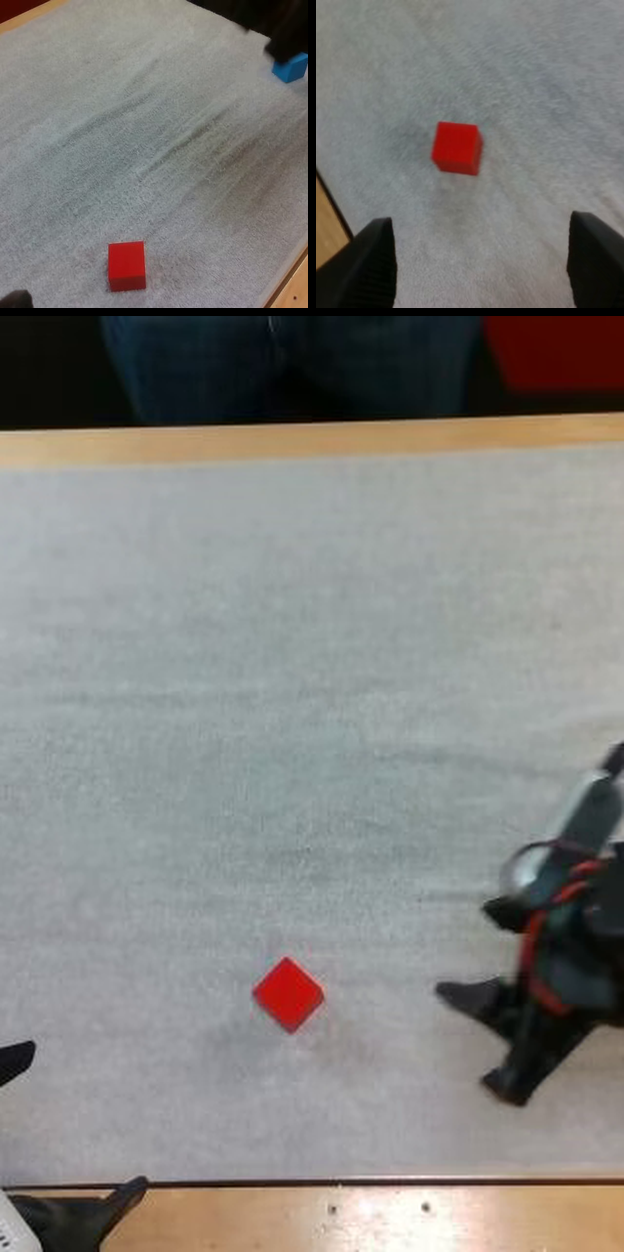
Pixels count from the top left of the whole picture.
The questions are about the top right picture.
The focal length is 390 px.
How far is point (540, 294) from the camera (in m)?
0.338
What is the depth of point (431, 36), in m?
0.460
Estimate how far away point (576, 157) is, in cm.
37.7
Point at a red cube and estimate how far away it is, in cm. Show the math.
Pixel: (455, 147)
Endpoints: (433, 144), (481, 150)
Size in pixels = sqrt((481 - 433)^2 + (150 - 144)^2) = 48 px
Actual size: about 4.9 cm
Depth = focal length * actual size / size in pixels = 390 * 4.9 / 48 = 39.8 cm
